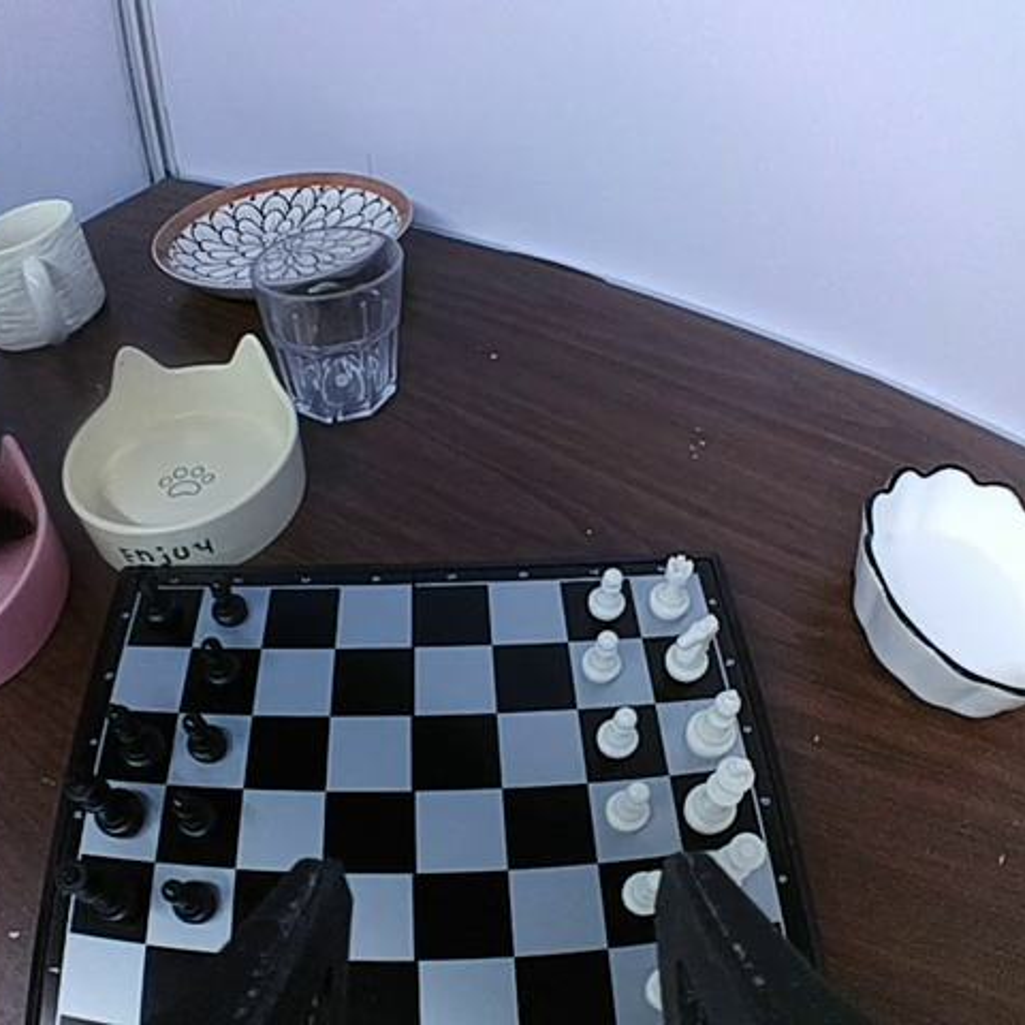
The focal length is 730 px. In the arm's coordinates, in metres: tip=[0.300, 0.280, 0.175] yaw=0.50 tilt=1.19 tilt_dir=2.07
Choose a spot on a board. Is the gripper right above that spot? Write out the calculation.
Board: at (413, 714)
Going straight down, the gripper lands at: (499, 999)
Offset right in the picture ≈ -0.033 m
Offset up in the picture ≈ 0.108 m
Picture right, in the arm's axes = (cos(yaw), sin(yaw)) = (cos(0.50), sin(0.50)) = (0.878, 0.479)
Picture up, in the arm's axes = (-sin(yaw), cos(yaw)) = (-0.479, 0.878)
Move = offset right * picture right + offset up * picture up = -0.033 * (0.878, 0.479) + 0.108 * (-0.479, 0.878) = (-0.081, 0.079) m
Goal = tip + move = (0.300, 0.280) + (-0.081, 0.079) = (0.219, 0.359) m
Distance to move = sqrt((-0.081)^2 + 0.079^2) = 0.113 m
Lined up (within 0.02 m)? 0.113 >= 0.02, so no
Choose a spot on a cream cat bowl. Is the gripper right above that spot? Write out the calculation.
Cream cat bowl: at (186, 475)
Going straight down, the gripper lands at: (499, 999)
Offset right in the picture ≈ -0.166 m
Offset up in the picture ≈ 0.243 m
Picture right, in the arm's axes = (cos(yaw), sin(yaw)) = (cos(0.50), sin(0.50)) = (0.878, 0.479)
Picture up, in the arm's axes = (-sin(yaw), cos(yaw)) = (-0.479, 0.878)
Move = offset right * picture right + offset up * picture up = -0.166 * (0.878, 0.479) + 0.243 * (-0.479, 0.878) = (-0.262, 0.134) m
Goal = tip + move = (0.300, 0.280) + (-0.262, 0.134) = (0.038, 0.414) m
Distance to move = sqrt((-0.262)^2 + 0.134^2) = 0.294 m
Lined up (within 0.02 m)? 0.294 >= 0.02, so no
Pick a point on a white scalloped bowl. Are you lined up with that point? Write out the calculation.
White scalloped bowl: at (968, 596)
Going straight down, the gripper lands at: (499, 999)
Offset right in the picture ≈ 0.250 m
Offset up in the picture ≈ 0.169 m
Picture right, in the arm's axes = (cos(yaw), sin(yaw)) = (cos(0.50), sin(0.50)) = (0.878, 0.479)
Picture up, in the arm's axes = (-sin(yaw), cos(yaw)) = (-0.479, 0.878)
Move = offset right * picture right + offset up * picture up = 0.250 * (0.878, 0.479) + 0.169 * (-0.479, 0.878) = (0.139, 0.268) m
Goal = tip + move = (0.300, 0.280) + (0.139, 0.268) = (0.439, 0.548) m
Distance to move = sqrt(0.139^2 + 0.268^2) = 0.302 m
Lined up (within 0.02 m)? 0.302 >= 0.02, so no
